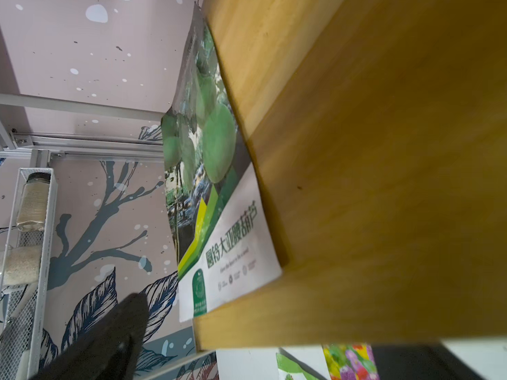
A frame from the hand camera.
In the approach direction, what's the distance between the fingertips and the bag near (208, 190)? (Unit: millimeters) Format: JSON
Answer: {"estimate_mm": 61}
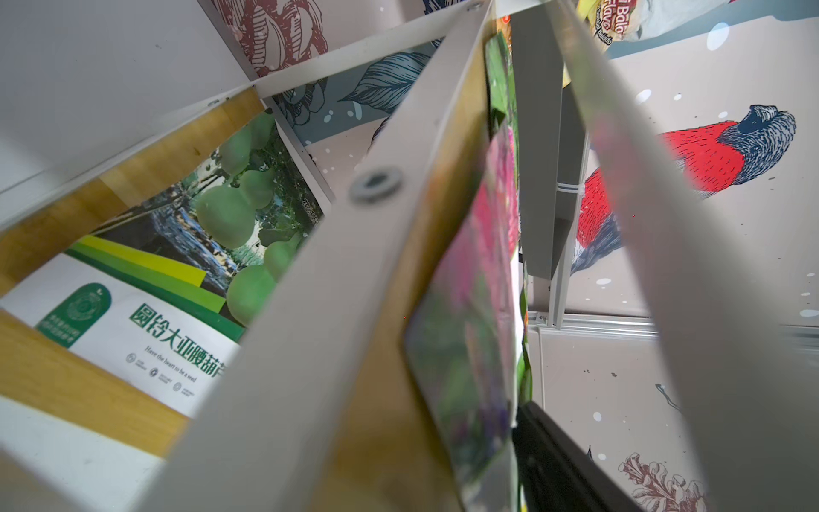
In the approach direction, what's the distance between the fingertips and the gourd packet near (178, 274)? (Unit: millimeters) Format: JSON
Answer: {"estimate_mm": 78}
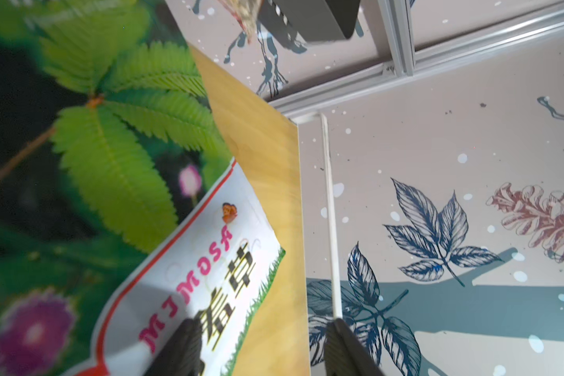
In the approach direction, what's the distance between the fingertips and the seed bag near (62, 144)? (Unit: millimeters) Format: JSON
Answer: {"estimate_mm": 5}
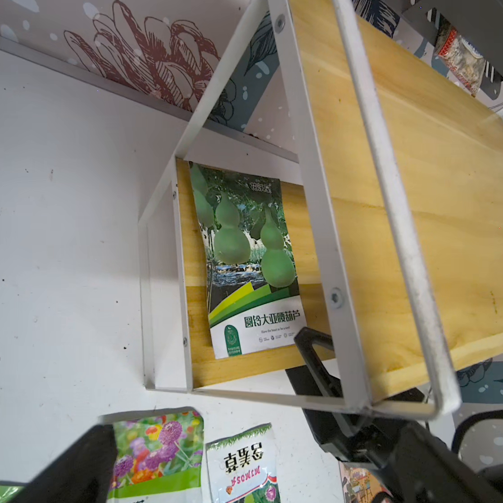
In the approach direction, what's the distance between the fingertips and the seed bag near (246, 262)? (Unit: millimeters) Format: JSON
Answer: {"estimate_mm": 206}
